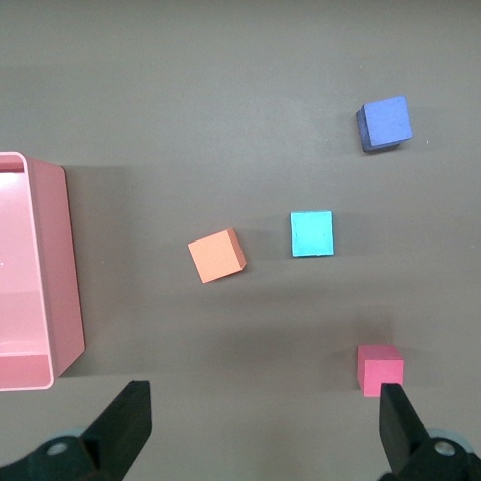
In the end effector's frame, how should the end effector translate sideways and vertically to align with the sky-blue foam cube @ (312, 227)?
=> Move the gripper 3.8 centimetres to the right and 5.2 centimetres up.
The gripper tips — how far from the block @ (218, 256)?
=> Close to 40.1 centimetres.
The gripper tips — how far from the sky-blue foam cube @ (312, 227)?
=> Close to 39.7 centimetres.
